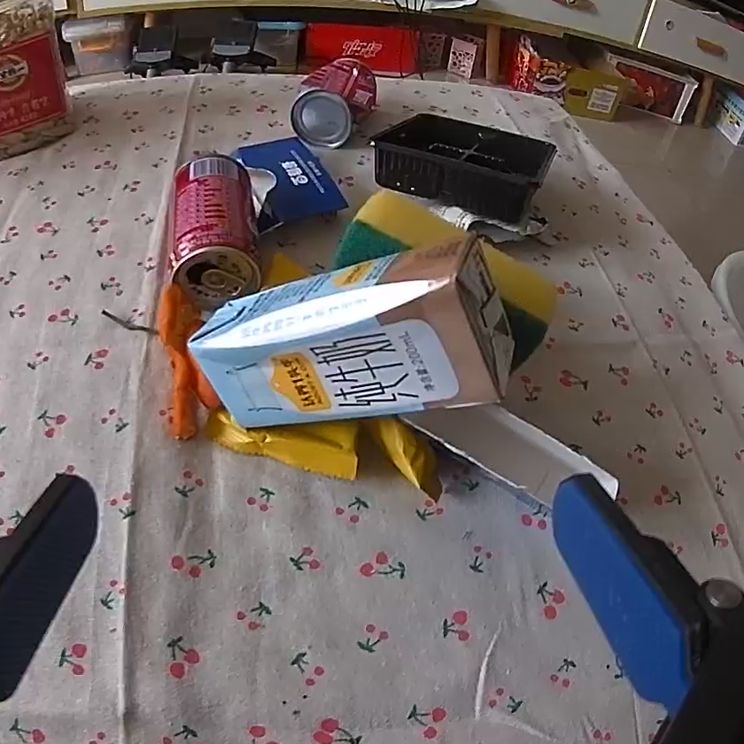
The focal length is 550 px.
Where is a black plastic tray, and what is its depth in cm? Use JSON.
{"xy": [490, 171], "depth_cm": 30.4}
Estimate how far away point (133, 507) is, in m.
0.22
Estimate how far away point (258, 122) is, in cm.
44.1
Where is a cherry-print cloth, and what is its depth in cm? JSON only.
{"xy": [283, 670], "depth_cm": 18.3}
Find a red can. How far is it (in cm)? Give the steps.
Location: (214, 267)
Opposite edges: (171, 237), (255, 228)
Size in pixels = √((255 − 171)² + (237 − 228)²) = 84 px
Actual size ≈ 4.5 cm
Distance from the camera = focal length × actual size ÷ size in pixels = 550 × 4.5 ÷ 84 = 29.5 cm
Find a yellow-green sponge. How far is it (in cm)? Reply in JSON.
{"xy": [391, 223], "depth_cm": 20.5}
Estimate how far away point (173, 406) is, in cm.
24.5
